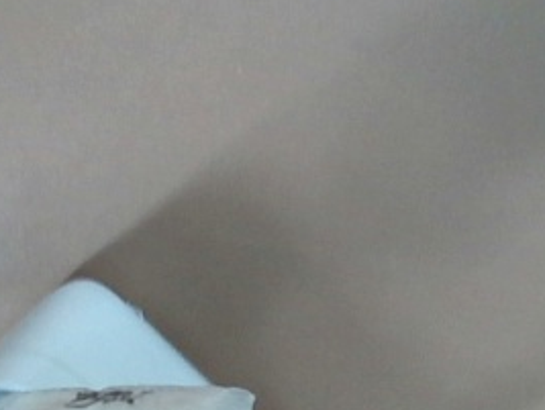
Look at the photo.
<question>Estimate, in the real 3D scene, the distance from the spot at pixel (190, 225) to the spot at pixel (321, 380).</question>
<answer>Approx. 3.3 inches</answer>
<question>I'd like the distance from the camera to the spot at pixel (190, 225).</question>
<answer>Approx. 12.2 inches</answer>
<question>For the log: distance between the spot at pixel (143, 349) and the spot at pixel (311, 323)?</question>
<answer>Approx. 2.8 inches</answer>
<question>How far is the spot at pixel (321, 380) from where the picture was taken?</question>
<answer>Approx. 12.9 inches</answer>
